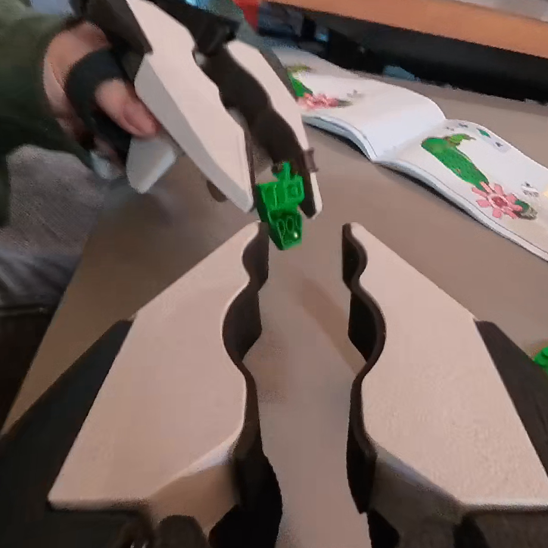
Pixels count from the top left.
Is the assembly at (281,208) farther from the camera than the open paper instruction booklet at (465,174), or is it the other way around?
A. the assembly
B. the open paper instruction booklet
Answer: B
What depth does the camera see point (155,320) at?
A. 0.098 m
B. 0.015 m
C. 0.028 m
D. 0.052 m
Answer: A
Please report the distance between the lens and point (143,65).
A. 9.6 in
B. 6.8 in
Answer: B
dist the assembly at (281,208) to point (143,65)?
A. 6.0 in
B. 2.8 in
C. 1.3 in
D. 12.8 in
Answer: B
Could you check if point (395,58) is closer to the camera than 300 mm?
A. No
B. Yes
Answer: A
